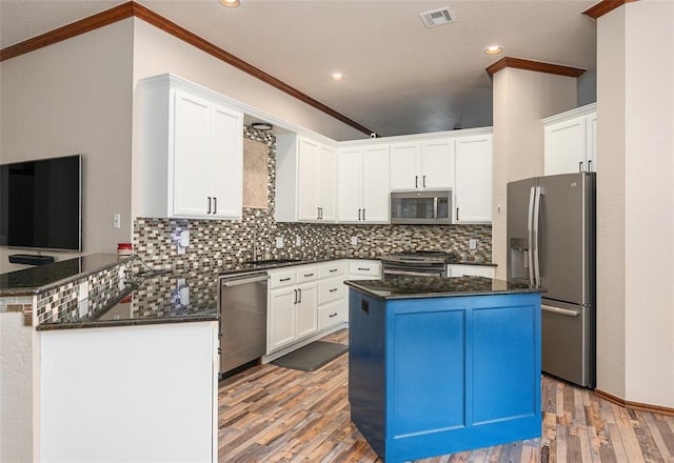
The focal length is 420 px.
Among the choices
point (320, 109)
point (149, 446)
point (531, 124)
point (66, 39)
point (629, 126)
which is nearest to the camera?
point (149, 446)

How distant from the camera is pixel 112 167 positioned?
132 inches

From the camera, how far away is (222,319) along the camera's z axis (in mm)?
3398

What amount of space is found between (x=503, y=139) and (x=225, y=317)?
330 centimetres

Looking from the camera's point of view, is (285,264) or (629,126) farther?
(285,264)

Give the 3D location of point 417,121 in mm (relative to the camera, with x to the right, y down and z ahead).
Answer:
(1265, -1728, 6582)

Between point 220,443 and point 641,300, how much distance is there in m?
3.04

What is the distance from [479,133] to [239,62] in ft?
9.18

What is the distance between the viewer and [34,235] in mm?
3816

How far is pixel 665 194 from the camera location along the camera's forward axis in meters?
2.96

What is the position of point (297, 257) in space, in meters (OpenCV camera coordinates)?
(-0.51, 0.33, 5.37)

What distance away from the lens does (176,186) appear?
3.21 metres

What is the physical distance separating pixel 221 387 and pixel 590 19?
13.9 ft

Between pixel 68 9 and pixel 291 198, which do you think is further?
pixel 291 198

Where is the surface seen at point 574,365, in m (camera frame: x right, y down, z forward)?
(1.95, 1.10, 3.44)

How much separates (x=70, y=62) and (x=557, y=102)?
476 cm

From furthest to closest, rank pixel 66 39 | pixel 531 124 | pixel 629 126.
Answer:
pixel 531 124, pixel 66 39, pixel 629 126

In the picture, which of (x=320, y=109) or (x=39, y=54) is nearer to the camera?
(x=39, y=54)

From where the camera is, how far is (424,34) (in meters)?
3.70

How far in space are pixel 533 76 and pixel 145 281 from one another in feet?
13.8

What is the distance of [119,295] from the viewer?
2.24 m

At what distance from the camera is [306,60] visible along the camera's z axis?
14.1 feet

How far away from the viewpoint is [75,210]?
353 centimetres
